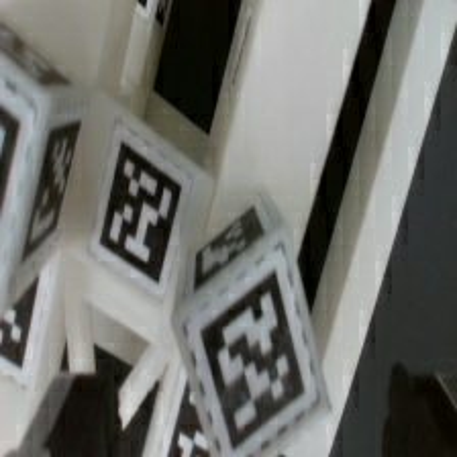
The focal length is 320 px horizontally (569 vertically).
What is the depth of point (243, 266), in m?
0.070
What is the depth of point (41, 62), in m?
0.080
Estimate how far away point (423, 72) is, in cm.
17.0
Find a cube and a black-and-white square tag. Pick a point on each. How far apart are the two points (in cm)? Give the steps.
Cube: pixel (241, 325), depth: about 7.1 cm
Black-and-white square tag: pixel (60, 154), depth: about 7.7 cm
Difference across the image: about 4.8 cm
Depth difference = 7.7 - 7.1 = 0.6 cm
Total distance = sqrt(difference across the image^2 + depth difference^2) = sqrt(4.8^2 + 0.6^2) = 4.8 cm
